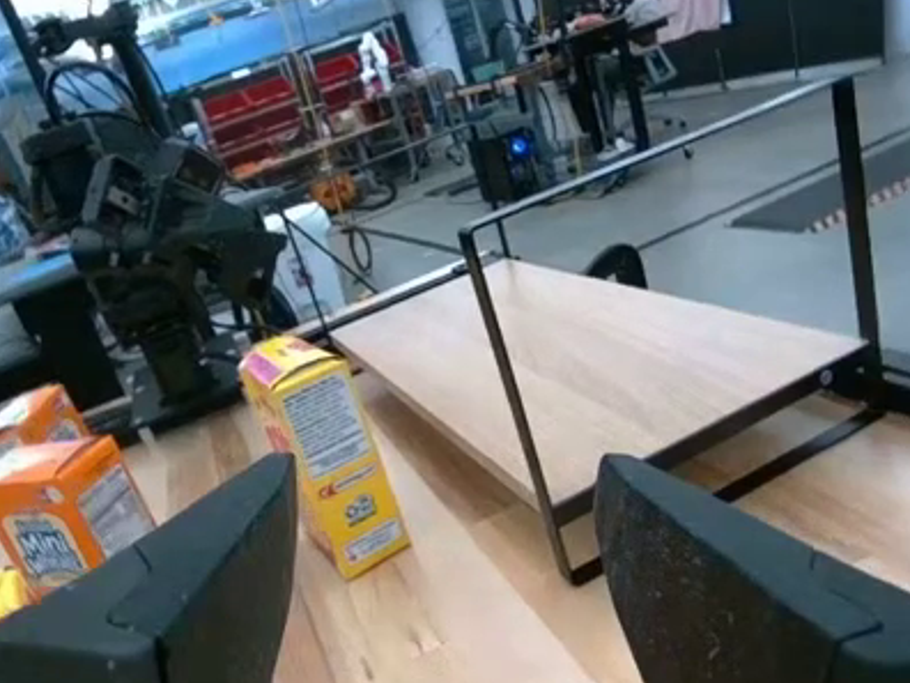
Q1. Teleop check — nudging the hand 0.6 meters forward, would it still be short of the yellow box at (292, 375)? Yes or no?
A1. no

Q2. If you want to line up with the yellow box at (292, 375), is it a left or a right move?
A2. left

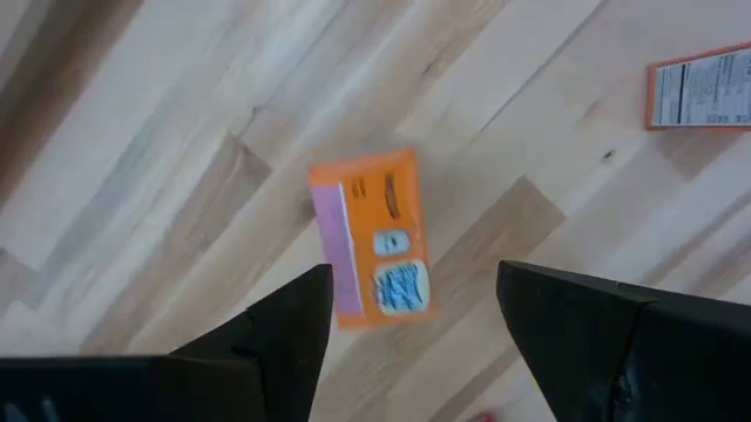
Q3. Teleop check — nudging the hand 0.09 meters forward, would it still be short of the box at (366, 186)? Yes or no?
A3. no

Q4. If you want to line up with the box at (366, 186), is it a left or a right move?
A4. left

